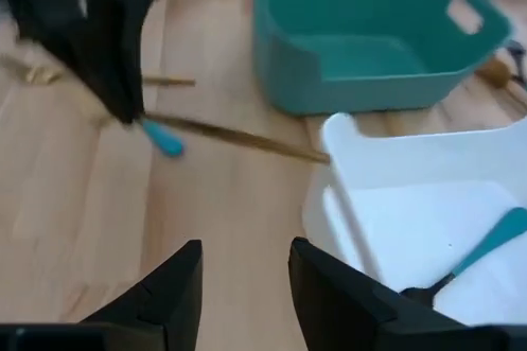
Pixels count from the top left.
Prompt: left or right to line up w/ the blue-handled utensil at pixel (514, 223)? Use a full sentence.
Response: Aligning the TCP with the blue-handled utensil at pixel (514, 223) requires a shift to the right.

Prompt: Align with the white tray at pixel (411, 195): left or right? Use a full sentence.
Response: Relative to the gripper, the white tray at pixel (411, 195) is on the right.

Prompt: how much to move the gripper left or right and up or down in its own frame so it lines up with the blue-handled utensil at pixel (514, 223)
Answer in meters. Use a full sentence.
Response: The gripper should go 0.211 meters to the right and 0.055 meters down.

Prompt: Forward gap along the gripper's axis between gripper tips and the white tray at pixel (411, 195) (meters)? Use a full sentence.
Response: The gripper's remaining advance to be level with the white tray at pixel (411, 195) is 0.158 meters.

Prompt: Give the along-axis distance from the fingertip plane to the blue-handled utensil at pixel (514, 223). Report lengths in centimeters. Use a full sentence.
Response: In the gripper's forward direction, the gap from the tips to the blue-handled utensil at pixel (514, 223) measures 13.5 centimeters.

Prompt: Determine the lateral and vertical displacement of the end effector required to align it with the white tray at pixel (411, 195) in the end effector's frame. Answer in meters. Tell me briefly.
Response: Go 0.143 meters to the right and 0.042 meters down.

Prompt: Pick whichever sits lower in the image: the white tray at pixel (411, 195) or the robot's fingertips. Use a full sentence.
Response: The robot's fingertips are lower in the image.

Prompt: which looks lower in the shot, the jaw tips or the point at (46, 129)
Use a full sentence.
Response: The jaw tips are lower in the shot.

